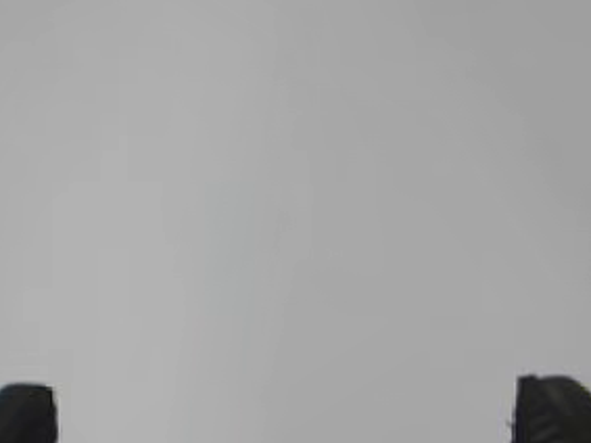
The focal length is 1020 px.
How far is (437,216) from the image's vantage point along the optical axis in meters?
0.44

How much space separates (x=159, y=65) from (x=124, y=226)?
0.310 feet

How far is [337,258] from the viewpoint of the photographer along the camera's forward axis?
42.5 centimetres

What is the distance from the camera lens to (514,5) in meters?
0.53

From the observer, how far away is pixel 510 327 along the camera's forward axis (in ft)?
1.35

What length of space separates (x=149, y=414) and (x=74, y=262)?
75 mm

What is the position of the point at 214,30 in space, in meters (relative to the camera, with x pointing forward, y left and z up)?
(0.500, 0.040, 0.093)

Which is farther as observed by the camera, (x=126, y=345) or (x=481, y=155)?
(x=481, y=155)

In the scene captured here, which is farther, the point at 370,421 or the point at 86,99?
the point at 86,99

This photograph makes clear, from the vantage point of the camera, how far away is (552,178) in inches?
18.18

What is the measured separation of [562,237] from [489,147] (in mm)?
56

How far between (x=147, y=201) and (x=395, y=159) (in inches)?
4.44

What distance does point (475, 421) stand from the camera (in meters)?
0.39

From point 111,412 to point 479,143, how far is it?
209 mm

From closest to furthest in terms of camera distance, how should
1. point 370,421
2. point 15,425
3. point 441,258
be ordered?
1. point 15,425
2. point 370,421
3. point 441,258

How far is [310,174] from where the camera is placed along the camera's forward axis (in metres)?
0.45

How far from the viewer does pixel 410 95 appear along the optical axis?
0.49m

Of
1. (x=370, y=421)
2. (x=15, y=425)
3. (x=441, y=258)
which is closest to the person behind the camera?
(x=15, y=425)

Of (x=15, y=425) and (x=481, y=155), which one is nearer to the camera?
(x=15, y=425)

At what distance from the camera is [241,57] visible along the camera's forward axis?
0.49 metres

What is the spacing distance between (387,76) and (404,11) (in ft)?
0.16

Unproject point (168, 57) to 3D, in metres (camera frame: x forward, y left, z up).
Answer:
(0.487, 0.060, 0.077)

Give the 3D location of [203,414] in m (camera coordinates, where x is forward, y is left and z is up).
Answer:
(0.377, 0.034, -0.071)
